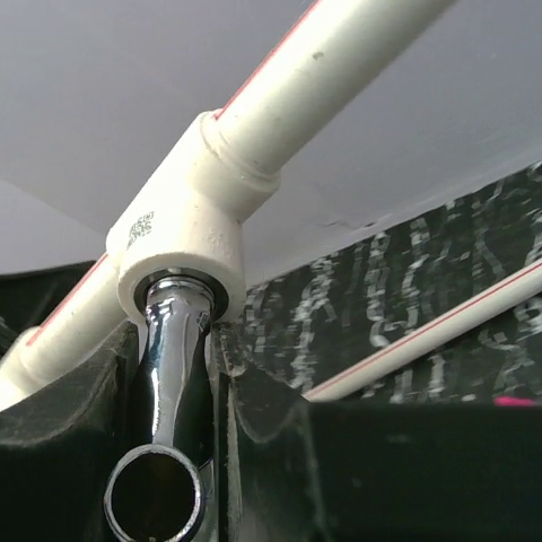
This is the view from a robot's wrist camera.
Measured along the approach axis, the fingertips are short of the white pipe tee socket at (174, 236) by 15 millimeters.
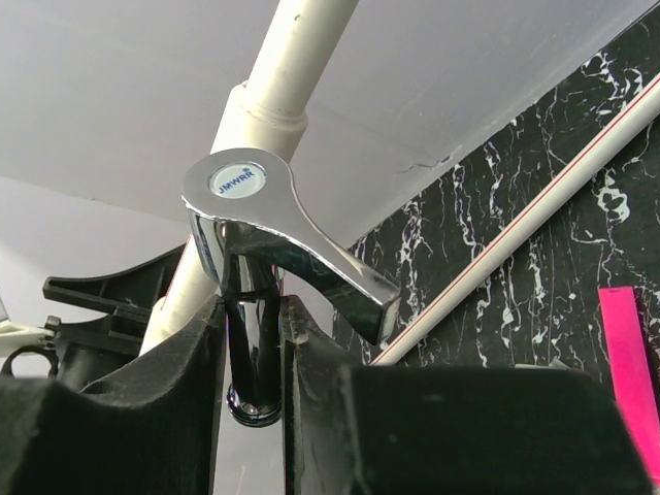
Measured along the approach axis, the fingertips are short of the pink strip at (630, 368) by 73 millimeters.
